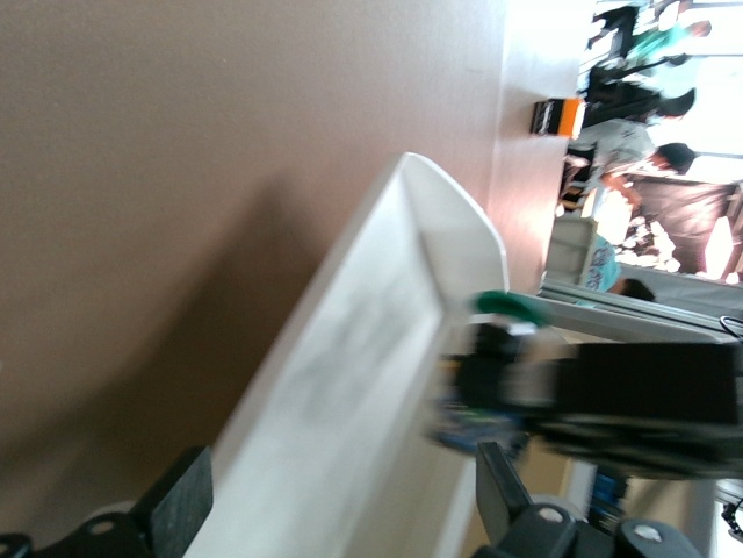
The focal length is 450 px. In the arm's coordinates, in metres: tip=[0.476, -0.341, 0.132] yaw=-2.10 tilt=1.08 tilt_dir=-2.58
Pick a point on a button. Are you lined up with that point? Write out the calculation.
Button: at (511, 305)
Going straight down, the gripper lands at: (123, 343)
Error right in the picture ≈ 0.185 m
Error up in the picture ≈ -0.033 m, ignoring height (the point only appears above the landing spot because of the viewpoint)
Picture right, in the arm's axes = (cos(yaw), sin(yaw)) = (cos(-2.10), sin(-2.10)) = (-0.505, -0.863)
Picture up, in the arm's axes = (-sin(yaw), cos(yaw)) = (0.863, -0.505)
Move = error right × picture right + error up × picture up = 0.185 × (-0.505, -0.863) + (-0.033) × (0.863, -0.505) = (-0.122, -0.143) m
Target = tip + move = (0.476, -0.341) + (-0.122, -0.143) = (0.354, -0.484) m
Length of the move = √((-0.122)² + (-0.143)²) = 0.188 m
Lined up (within 0.02 m)? 0.188 ≥ 0.02, so no
